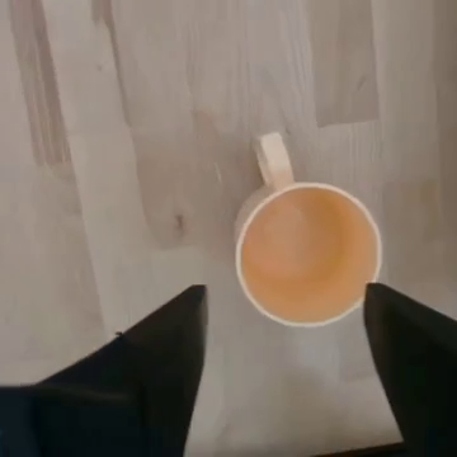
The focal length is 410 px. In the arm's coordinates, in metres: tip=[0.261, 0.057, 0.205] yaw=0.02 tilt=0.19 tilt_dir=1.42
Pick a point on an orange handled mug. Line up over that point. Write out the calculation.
Orange handled mug: pixel (307, 255)
Where the gripper would land: (254, 216)
Offset right in the picture ≈ 0.046 m
Offset up in the picture ≈ -0.040 m
Picture right, in the arm's axes = (cos(yaw), sin(yaw)) = (cos(0.02), sin(0.02)) = (1.000, 0.020)
Picture up, in the arm's axes = (-sin(yaw), cos(yaw)) = (-0.020, 1.000)
Move = offset right × picture right + offset up × picture up = 0.046 × (1.000, 0.020) + (-0.040) × (-0.020, 1.000) = (0.047, -0.039) m
Goal = tip + move = (0.261, 0.057) + (0.047, -0.039) = (0.308, 0.018) m
Distance to move = √(0.047² + (-0.039)²) = 0.061 m
Lined up before the move (within 0.02 m)? 0.061 ≥ 0.02, so no
